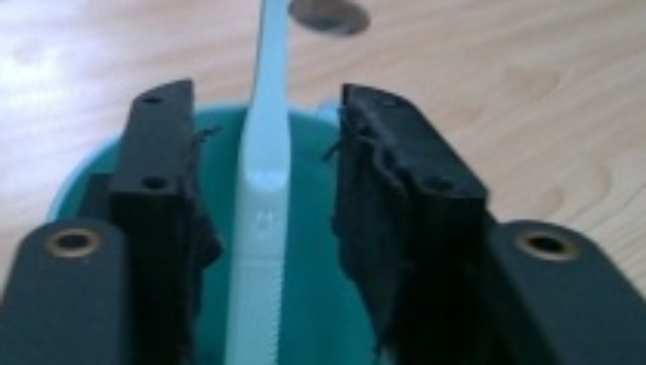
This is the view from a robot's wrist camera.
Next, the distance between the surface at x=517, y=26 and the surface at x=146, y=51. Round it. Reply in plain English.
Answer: A string stretched from the surface at x=517, y=26 to the surface at x=146, y=51 would measure 9 in.
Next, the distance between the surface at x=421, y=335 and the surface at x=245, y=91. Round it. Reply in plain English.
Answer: A string stretched from the surface at x=421, y=335 to the surface at x=245, y=91 would measure 10 in.
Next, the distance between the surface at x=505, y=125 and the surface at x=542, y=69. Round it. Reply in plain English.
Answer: A string stretched from the surface at x=505, y=125 to the surface at x=542, y=69 would measure 3 in.
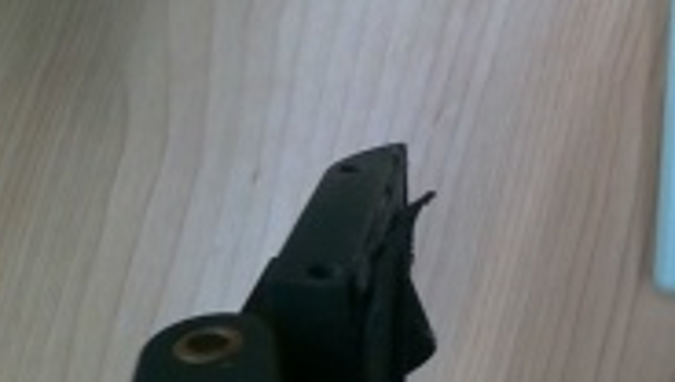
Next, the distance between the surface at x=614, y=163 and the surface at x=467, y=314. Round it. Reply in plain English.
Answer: A string stretched from the surface at x=614, y=163 to the surface at x=467, y=314 would measure 2 in.
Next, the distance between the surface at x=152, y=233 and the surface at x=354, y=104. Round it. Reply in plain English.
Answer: A string stretched from the surface at x=152, y=233 to the surface at x=354, y=104 would measure 2 in.
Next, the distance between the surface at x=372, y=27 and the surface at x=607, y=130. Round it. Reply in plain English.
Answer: A string stretched from the surface at x=372, y=27 to the surface at x=607, y=130 would measure 2 in.
